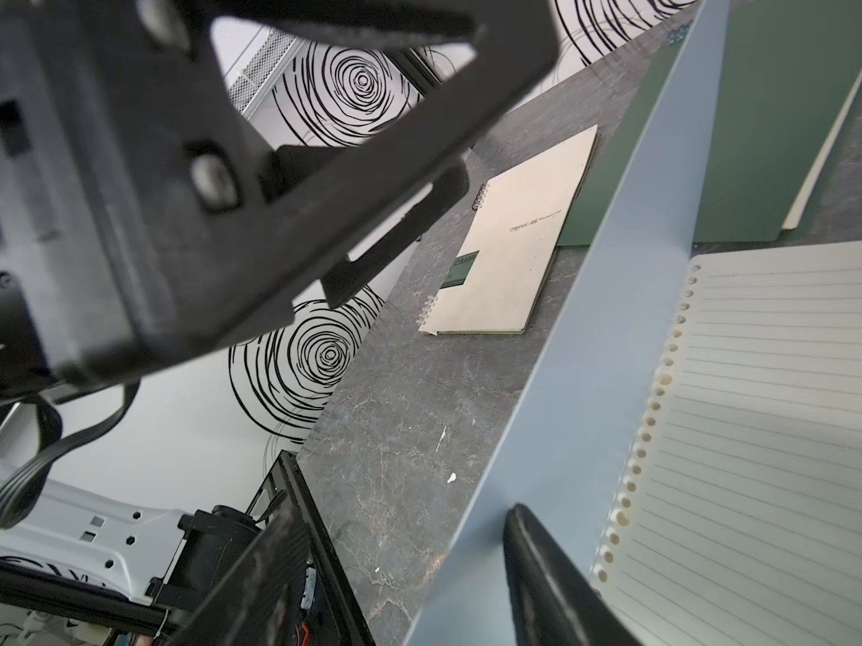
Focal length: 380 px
If the cream notebook seen at (x=778, y=535) gets towed away from the middle of the image, which side goes last, left or right? Format: JSON
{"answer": "left"}
Which side of the cream notebook seen at (x=778, y=535) would you tap to send it toward the middle of the picture, left or right? Format: JSON
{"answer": "right"}
When rendering a z-buffer whose values increase with distance from the camera, which has the larger value, the cream notebook seen at (x=778, y=535) or the dark green notebook seen at (x=804, y=35)? Format: JSON
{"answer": "the dark green notebook"}
Does the cream notebook seen at (x=778, y=535) fail to be farther from the camera than the dark green notebook seen at (x=804, y=35)? Format: JSON
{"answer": "yes"}
